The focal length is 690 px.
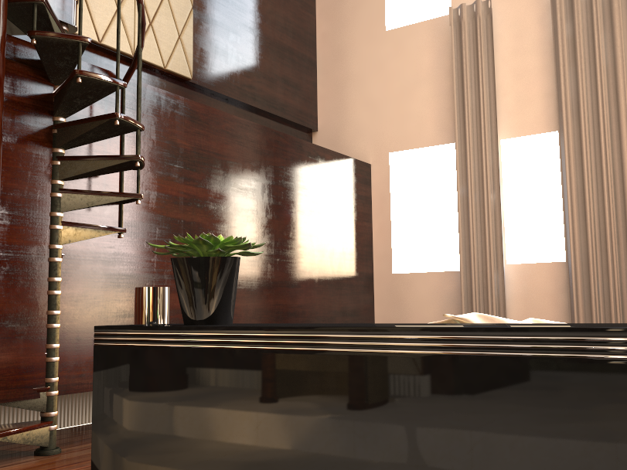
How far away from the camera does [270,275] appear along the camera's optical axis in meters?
5.04

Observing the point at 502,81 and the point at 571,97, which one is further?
the point at 502,81

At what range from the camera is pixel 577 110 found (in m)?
5.47

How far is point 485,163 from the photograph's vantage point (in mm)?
5802

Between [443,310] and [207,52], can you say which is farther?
[443,310]

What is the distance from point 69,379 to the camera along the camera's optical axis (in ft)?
11.5

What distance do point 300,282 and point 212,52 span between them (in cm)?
201

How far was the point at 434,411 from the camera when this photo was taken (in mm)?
1095

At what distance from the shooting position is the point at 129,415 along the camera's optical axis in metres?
1.47

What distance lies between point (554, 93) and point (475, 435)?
511cm

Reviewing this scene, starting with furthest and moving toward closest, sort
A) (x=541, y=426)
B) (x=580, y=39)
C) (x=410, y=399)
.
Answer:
(x=580, y=39) > (x=410, y=399) > (x=541, y=426)

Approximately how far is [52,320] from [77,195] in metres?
0.65

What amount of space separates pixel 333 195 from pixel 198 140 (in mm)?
1713

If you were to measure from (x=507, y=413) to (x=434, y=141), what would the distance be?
533 centimetres

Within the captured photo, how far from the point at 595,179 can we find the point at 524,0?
5.53 ft

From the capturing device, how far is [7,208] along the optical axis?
129 inches

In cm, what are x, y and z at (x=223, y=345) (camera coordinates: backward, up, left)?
(-134, -22, 18)

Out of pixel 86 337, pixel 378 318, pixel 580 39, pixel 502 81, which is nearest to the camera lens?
pixel 86 337

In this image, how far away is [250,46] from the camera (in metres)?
6.02

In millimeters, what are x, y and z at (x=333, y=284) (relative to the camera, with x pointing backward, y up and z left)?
(-5787, -420, -169)

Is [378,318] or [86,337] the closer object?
[86,337]

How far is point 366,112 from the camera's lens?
6599 mm

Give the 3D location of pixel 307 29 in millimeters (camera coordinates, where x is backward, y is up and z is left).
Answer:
(-6850, 2055, 62)
